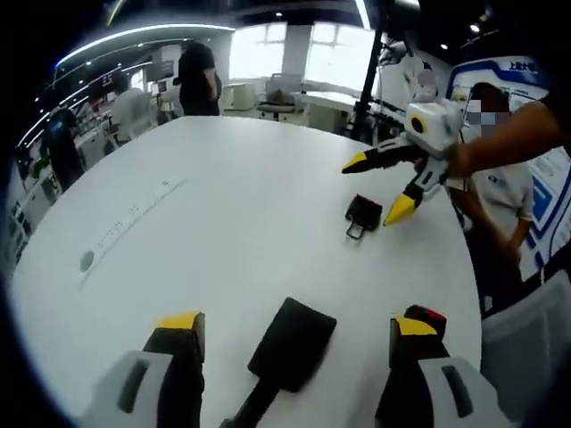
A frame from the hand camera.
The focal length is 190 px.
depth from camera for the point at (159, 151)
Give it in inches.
16.6in.
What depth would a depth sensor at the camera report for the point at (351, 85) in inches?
118.2in.
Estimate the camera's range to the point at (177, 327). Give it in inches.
2.9in.
